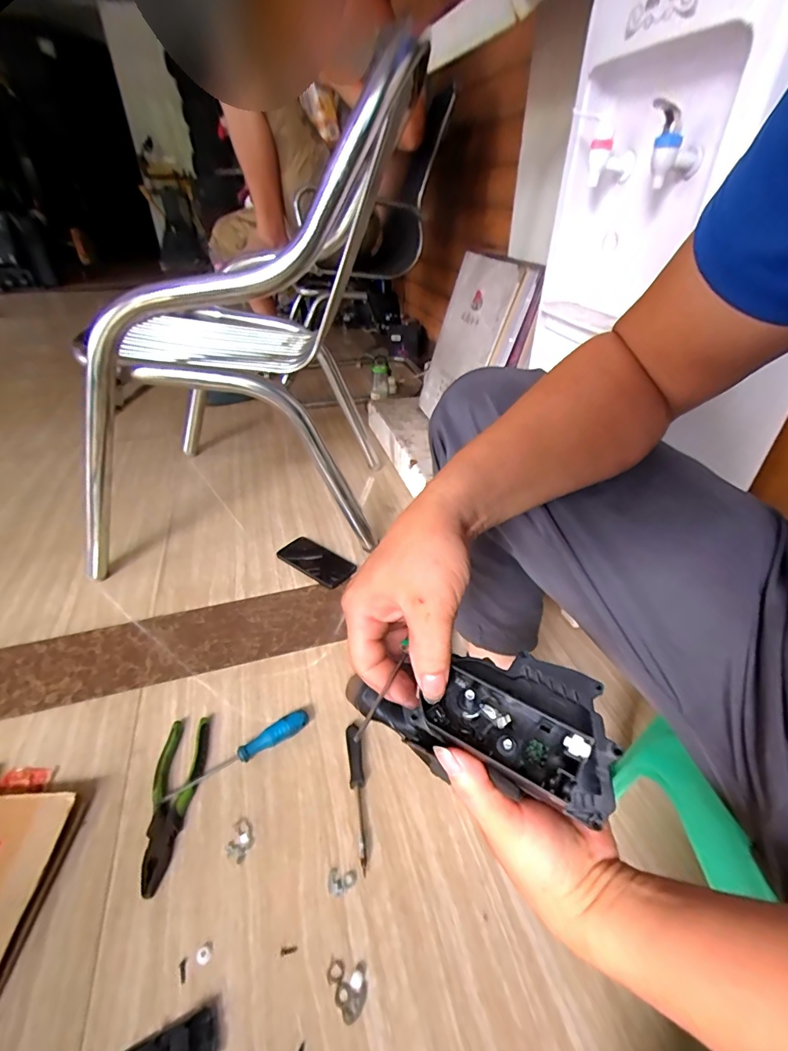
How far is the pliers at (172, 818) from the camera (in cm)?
56.3
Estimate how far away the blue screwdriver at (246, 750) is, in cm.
60.3
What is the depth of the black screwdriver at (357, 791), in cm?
57.2
